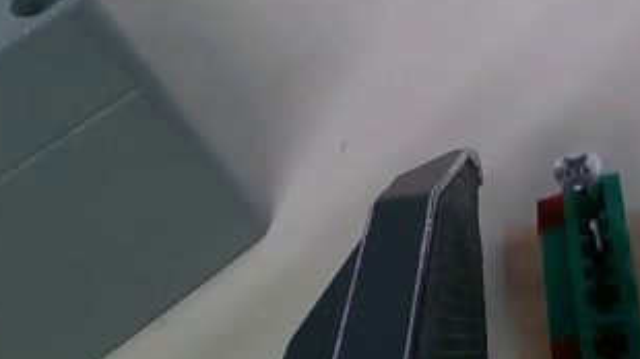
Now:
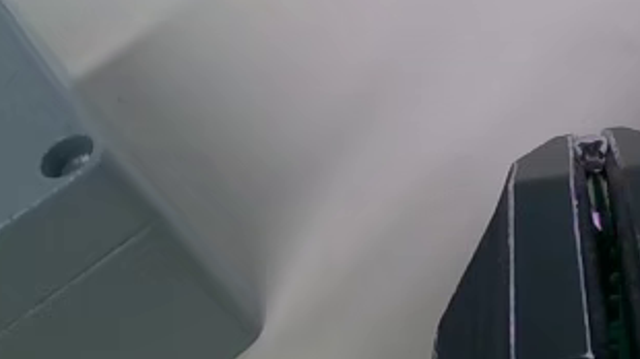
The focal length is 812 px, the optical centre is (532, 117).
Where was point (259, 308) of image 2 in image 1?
[267, 199]
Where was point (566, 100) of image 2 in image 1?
out of view
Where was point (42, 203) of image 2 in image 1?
[10, 45]
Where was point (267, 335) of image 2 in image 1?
[276, 230]
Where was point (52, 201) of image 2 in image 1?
[22, 44]
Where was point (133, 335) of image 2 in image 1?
[122, 215]
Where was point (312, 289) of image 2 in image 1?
[325, 183]
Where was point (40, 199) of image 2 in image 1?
[8, 40]
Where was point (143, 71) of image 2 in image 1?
out of view
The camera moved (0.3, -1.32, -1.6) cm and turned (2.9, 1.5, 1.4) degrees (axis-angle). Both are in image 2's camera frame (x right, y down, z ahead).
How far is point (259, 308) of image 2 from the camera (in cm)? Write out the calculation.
Match in image 1: (267, 199)
Lens distortion: small
Corrected for the turn = (267, 199) rotated by (-2.9, -1.5, -1.4) degrees = (244, 249)
Parallax in y = 249 − 308 = -59 px
Pixels from centre = 249 − 117 = 132 px
Depth = (focal length × move down − pixels from centre × move ahead) / parallax = (812 × (-1.32) − 132 × (-1.6)) / (-59) = (-1071.84 − (-211.2)) / (-59) = -860.64 / (-59) = 14.6 cm
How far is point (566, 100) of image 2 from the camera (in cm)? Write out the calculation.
Match in image 1: out of view, so can't triangulate
Estimated depth ≈ 17.2 cm
